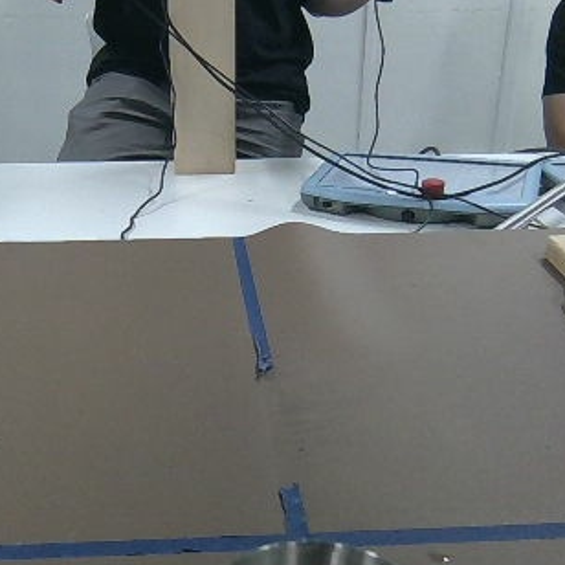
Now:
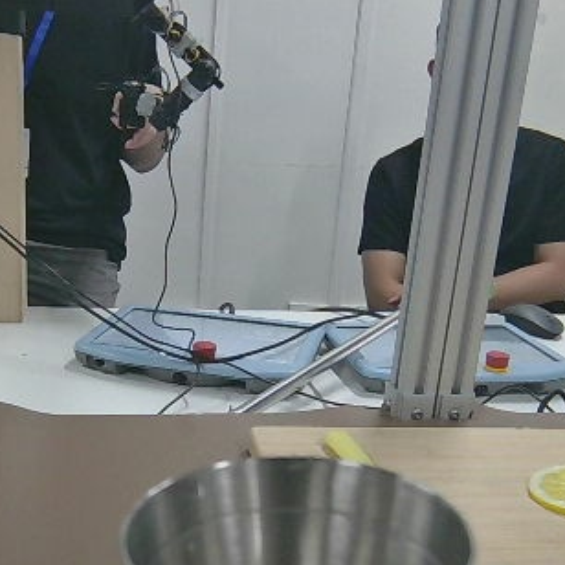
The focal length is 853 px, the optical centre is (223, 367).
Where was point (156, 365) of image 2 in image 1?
[385, 204]
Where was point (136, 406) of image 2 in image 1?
hidden
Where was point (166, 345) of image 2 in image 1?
[394, 184]
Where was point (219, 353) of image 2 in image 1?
[447, 189]
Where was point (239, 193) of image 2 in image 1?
[399, 43]
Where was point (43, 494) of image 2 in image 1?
[377, 293]
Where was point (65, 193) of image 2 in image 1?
[255, 45]
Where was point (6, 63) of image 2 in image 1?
out of view
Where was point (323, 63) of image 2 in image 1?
out of view
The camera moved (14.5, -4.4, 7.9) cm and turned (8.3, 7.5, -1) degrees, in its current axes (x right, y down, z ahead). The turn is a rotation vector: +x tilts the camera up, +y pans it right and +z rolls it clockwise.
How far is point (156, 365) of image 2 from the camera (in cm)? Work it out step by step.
Match in image 1: (385, 204)
Lens distortion: small
Without the rotation = (385, 204) rotated by (-8.3, -7.5, 1) degrees = (271, 333)
Parallax in x = 271 − 156 = 115 px
Pixels from centre = 271 − 223 = 48 px
Depth = (focal length × move right − pixels from centre × move ahead) / parallax = (853 × 14.5 − 48 × 7.9) / 115 = (12368.5 − 379.2) / 115 = 11989.3 / 115 = 104.3 cm
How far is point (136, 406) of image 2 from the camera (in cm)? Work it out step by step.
Match in image 1: hidden, so can't triangulate
Depth by eye ≈ 97.0 cm
